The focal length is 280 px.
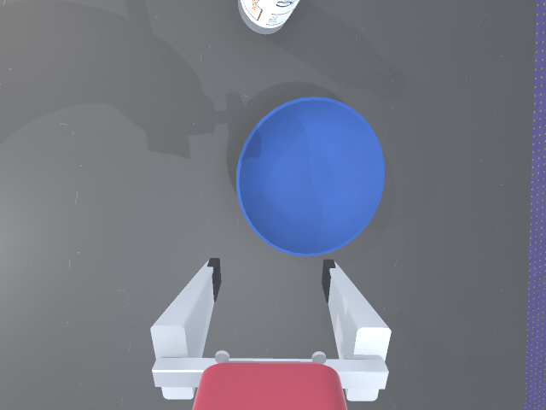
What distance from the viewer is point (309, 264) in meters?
0.34

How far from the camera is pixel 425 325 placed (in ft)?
1.32

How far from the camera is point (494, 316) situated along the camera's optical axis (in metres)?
0.44

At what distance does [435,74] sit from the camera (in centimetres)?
33.5

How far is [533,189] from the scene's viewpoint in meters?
1.58

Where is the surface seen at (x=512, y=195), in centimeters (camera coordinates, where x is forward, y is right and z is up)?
(40.0, 34.3, 1.4)

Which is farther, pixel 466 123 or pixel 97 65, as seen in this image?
pixel 466 123

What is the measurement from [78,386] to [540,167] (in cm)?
215.6

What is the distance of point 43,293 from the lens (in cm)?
27.1

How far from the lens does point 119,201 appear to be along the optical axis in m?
0.27

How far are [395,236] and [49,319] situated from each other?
39.6 cm

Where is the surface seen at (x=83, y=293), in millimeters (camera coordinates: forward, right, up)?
(280, -190, -88)

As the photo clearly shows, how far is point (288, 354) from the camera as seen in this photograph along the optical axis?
35.4cm

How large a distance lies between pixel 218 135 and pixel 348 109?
0.13m

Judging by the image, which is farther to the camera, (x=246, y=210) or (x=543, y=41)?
(x=543, y=41)

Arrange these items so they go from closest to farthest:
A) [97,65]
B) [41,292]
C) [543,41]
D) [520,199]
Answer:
1. [97,65]
2. [41,292]
3. [520,199]
4. [543,41]

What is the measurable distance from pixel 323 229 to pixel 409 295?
17.9 centimetres
